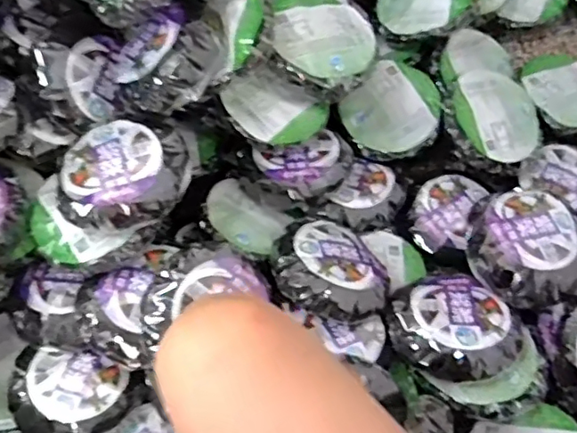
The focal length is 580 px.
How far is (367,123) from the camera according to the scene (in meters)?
0.877

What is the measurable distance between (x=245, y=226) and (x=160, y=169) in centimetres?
15.8

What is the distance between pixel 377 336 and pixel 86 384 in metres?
0.368

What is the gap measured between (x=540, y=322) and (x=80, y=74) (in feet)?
2.234

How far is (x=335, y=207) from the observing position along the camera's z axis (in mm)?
837

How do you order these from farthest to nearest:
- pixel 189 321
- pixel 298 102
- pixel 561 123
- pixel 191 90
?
pixel 561 123
pixel 298 102
pixel 191 90
pixel 189 321

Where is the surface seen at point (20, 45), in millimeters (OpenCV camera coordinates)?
(-347, -221, 756)

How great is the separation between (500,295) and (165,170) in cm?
44.5

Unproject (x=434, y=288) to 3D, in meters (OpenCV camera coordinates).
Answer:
(0.189, 0.093, 0.756)

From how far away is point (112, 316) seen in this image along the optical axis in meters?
0.682

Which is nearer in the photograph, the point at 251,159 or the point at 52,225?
the point at 52,225

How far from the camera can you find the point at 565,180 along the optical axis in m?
0.878

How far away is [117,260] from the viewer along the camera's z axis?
69.2 centimetres

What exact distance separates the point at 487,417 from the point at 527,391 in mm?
59

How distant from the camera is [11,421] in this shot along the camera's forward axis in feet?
2.490

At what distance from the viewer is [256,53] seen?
2.336ft

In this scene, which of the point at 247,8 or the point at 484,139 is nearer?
the point at 247,8

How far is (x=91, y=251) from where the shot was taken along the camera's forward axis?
0.694 m

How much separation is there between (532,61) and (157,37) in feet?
2.249

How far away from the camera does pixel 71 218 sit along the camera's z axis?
0.676 meters

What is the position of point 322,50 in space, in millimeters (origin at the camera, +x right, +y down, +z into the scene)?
(46, -222, 781)

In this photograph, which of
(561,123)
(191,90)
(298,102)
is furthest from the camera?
(561,123)

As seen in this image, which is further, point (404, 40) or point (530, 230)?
point (404, 40)
